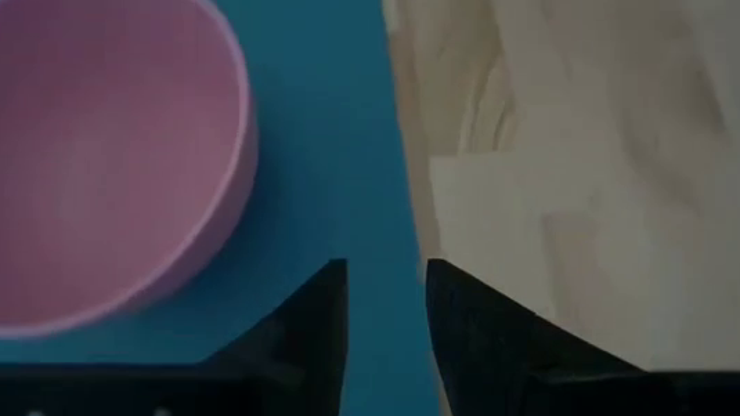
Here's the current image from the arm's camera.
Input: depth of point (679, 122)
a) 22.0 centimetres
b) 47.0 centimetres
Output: a) 22.0 centimetres
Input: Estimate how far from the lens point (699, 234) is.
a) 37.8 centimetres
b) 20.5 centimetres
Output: b) 20.5 centimetres
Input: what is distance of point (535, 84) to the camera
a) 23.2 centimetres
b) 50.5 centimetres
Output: a) 23.2 centimetres
